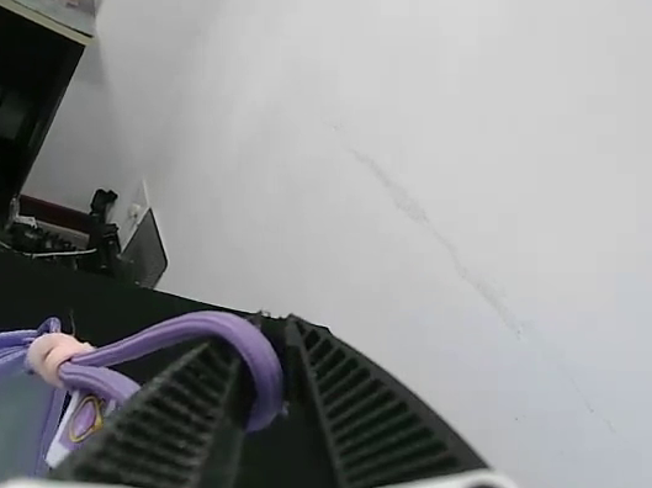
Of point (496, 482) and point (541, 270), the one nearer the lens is point (496, 482).
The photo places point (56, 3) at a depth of 1.543 meters.
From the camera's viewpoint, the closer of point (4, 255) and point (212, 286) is point (4, 255).
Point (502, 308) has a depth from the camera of 0.656 meters.
